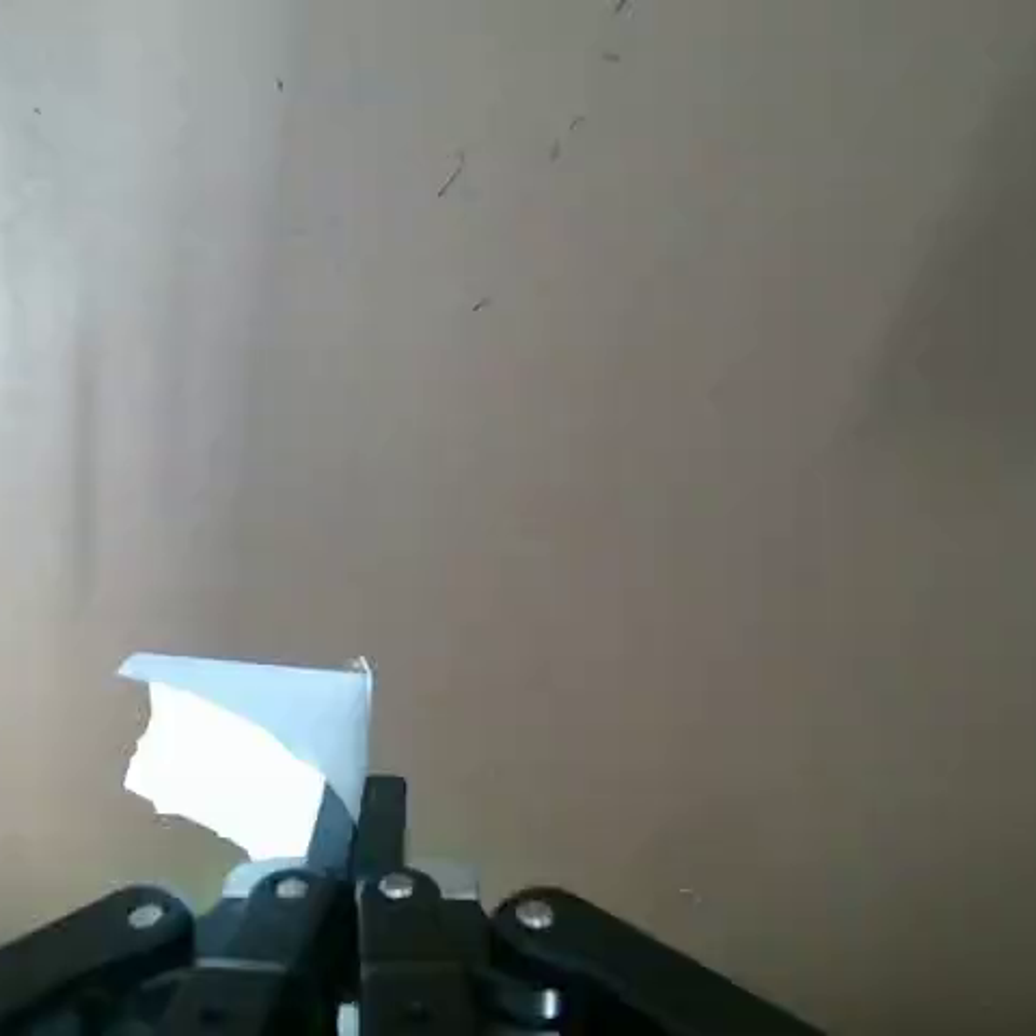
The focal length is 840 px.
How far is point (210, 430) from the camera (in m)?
0.442
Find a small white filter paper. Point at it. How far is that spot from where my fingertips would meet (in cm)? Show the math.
Where the fingertips would meet: pixel (369, 814), depth ≈ 15.6 cm
Small white filter paper: pixel (247, 739), depth ≈ 18.7 cm
Forward = object depth - fingertip depth = 18.7 - 15.6 = 3.1 cm
Right of the fingertips ≈ -2.9 cm
Down from the fingertips ≈ -0.6 cm
Distance = √(forward² + right² + down²) = √(3.1² + (-2.9)² + (-0.6)²) = 4.3 cm
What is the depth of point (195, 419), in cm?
44.0
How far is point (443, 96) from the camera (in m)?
0.363
